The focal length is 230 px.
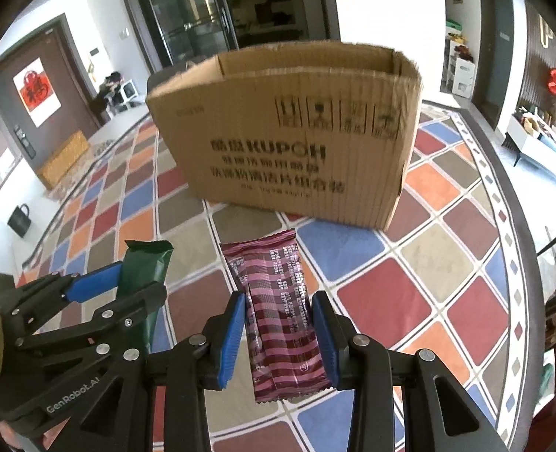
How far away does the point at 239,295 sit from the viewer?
10.5 centimetres

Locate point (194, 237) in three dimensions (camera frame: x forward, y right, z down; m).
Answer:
(0.247, -0.095, 0.012)

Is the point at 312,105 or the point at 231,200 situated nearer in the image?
the point at 312,105

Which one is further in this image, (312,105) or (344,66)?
(344,66)

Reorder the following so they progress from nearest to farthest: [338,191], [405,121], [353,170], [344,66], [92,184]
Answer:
[405,121] < [353,170] < [338,191] < [344,66] < [92,184]

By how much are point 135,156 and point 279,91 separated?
1.475 feet

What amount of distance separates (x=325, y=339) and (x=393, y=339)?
0.110 meters

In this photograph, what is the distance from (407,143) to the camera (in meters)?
0.124

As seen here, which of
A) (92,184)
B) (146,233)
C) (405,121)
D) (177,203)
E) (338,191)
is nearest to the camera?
(405,121)

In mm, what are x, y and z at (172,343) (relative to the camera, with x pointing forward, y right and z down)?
(175, -98, 108)

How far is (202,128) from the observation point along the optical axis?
17.5cm

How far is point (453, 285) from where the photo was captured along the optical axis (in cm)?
16.1

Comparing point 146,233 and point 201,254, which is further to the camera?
point 146,233

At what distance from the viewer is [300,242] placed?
8.65 inches

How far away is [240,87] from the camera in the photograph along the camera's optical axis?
13.3 cm

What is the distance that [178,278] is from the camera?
8.55 inches

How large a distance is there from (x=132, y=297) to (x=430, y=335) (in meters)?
0.219

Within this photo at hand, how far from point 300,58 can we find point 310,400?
1.111 feet

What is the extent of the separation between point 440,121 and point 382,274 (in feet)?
1.201

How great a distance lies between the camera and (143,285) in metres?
0.125

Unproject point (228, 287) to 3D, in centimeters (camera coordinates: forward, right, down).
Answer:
(20.3, -4.6, 5.7)

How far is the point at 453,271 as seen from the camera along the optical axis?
168 mm

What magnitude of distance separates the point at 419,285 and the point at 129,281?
234 mm
